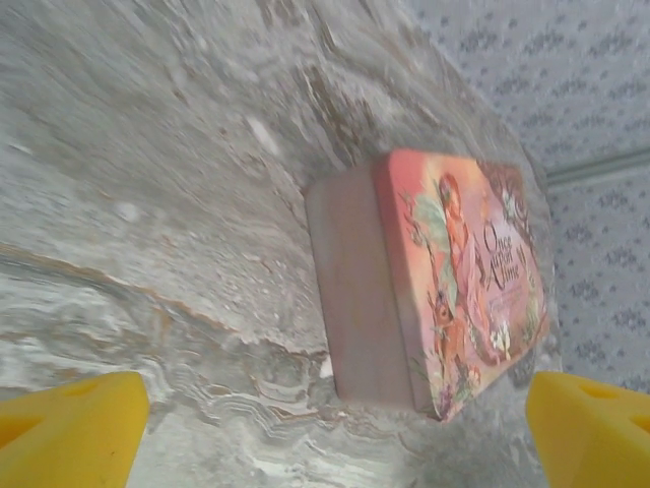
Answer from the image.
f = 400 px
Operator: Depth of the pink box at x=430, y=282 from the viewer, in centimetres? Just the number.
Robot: 26
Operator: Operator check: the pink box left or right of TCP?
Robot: right
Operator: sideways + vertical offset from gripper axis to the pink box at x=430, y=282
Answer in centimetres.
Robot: right by 6, down by 6
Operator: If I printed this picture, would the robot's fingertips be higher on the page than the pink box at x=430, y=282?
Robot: no
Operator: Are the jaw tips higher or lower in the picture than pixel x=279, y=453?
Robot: higher
